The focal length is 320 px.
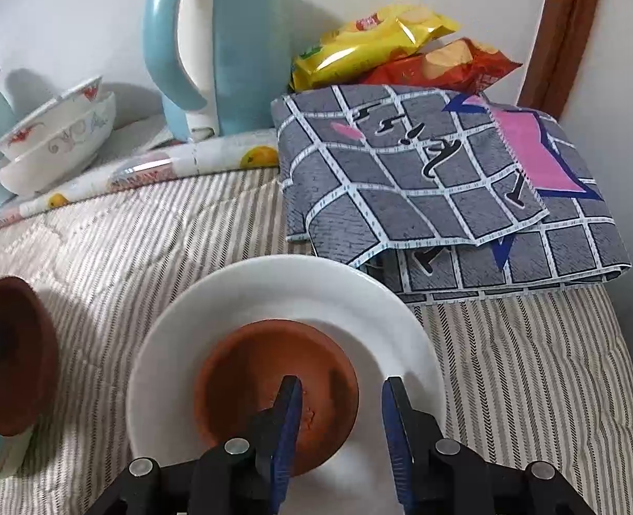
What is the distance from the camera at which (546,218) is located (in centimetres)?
19.8

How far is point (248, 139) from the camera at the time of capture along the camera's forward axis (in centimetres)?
26.4

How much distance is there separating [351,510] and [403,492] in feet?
0.17

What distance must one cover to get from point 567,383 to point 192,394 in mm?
222

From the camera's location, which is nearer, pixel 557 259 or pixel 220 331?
pixel 220 331

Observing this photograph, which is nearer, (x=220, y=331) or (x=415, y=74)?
(x=220, y=331)

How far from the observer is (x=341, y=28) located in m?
0.32

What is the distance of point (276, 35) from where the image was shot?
260 millimetres

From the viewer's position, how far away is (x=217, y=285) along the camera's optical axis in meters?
0.14

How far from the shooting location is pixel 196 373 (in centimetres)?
13.1

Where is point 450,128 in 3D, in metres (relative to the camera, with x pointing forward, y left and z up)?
(0.220, -0.100, 0.104)

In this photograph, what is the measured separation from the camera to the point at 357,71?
0.29 metres

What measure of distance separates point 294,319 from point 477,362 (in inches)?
4.37

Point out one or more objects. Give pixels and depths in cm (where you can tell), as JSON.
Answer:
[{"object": "folded checked cloth", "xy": [440, 179], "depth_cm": 21.2}, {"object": "orange clay dish", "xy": [275, 379]}, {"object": "white plate", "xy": [284, 314], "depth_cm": 15.1}]

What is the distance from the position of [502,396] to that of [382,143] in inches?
7.35

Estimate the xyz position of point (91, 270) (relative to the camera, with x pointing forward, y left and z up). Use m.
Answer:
(0.225, 0.192, -0.003)

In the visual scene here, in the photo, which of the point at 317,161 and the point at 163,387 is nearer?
the point at 163,387

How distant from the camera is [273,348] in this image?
142 mm
